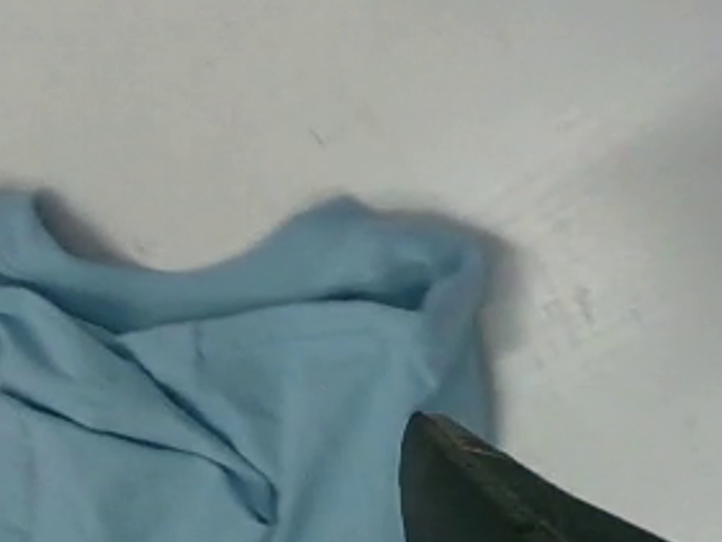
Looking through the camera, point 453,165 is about 278 mm away.
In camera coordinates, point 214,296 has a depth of 320 mm.
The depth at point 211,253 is 321 mm.
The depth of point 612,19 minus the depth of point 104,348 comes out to -75 mm.
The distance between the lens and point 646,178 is 257 mm.
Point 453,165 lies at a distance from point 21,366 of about 168 mm.
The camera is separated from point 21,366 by 342 mm.
